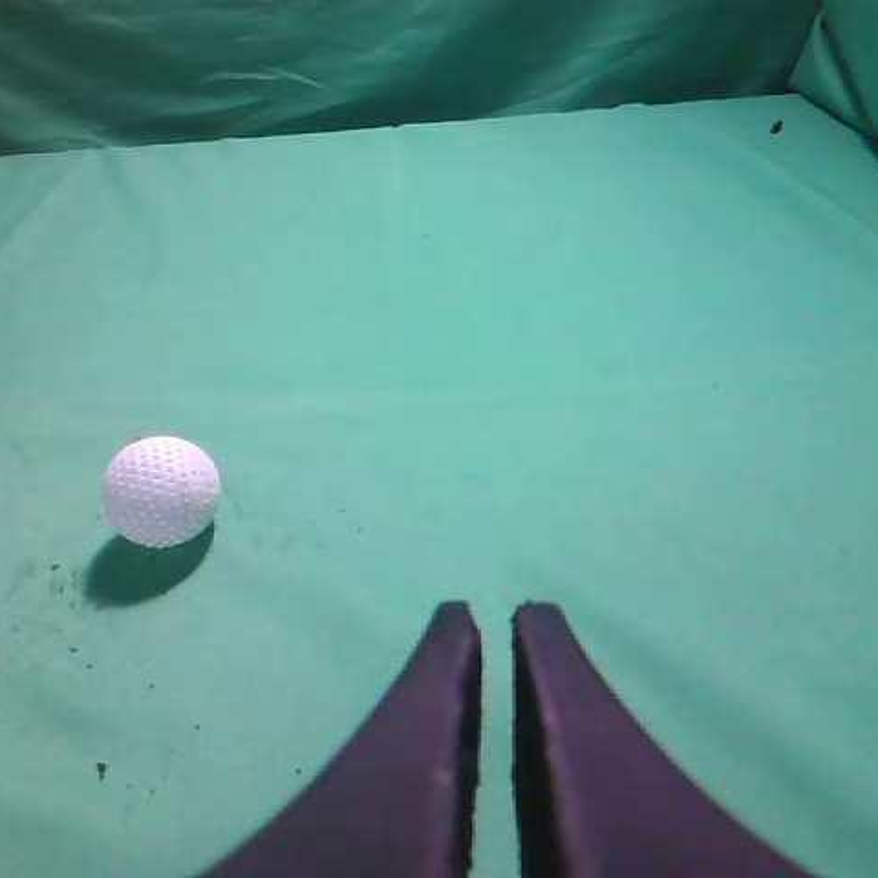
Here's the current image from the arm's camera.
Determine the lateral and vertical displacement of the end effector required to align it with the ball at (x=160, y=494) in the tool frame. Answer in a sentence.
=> The gripper should go 4.2 inches to the left and 3.1 inches down.
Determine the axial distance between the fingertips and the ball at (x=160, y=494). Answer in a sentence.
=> It's 6.6 inches.
